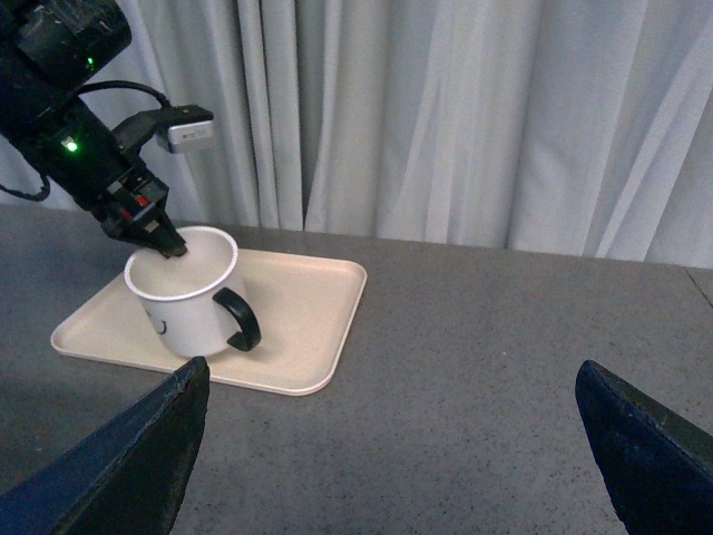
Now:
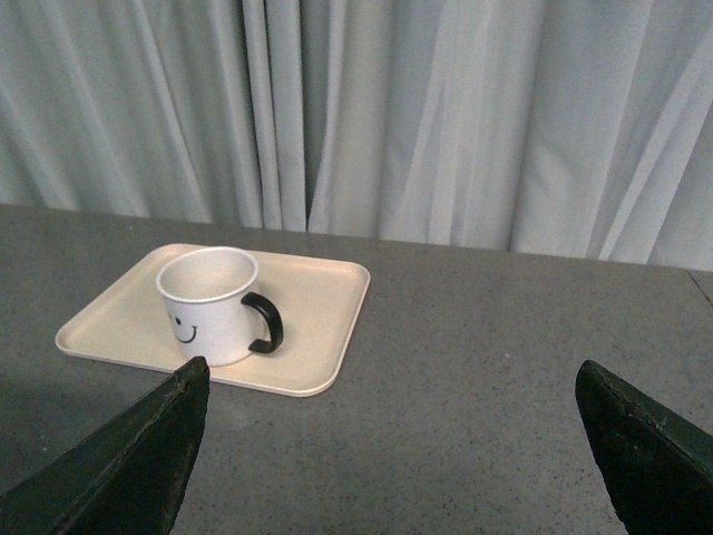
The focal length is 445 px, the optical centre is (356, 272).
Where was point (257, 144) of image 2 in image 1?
[254, 142]
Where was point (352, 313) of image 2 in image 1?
[349, 312]
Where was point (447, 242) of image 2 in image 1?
[444, 240]
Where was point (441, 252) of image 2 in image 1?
[438, 250]
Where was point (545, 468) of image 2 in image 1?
[541, 466]
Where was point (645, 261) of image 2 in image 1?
[642, 258]
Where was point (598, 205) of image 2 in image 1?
[595, 203]
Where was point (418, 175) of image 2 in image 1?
[414, 173]
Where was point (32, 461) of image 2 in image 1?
[27, 462]
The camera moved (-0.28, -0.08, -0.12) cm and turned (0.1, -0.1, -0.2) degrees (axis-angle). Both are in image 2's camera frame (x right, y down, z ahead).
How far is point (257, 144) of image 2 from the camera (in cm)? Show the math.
Same point in image 1: (254, 142)
Lens distortion: small
With the camera's turn undone = (254, 142) rotated by (-0.1, 0.1, 0.2) degrees = (255, 143)
Disparity in x = 255 - 257 = -2 px, too small to triangulate
Depth by eye ≈ 62.8 cm
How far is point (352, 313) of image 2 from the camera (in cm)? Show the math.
Same point in image 1: (349, 312)
Lens distortion: small
With the camera's turn undone = (349, 312) rotated by (-0.1, 0.1, 0.2) degrees = (350, 313)
Disparity in x = 350 - 352 = -2 px, too small to triangulate
Depth by eye ≈ 51.1 cm
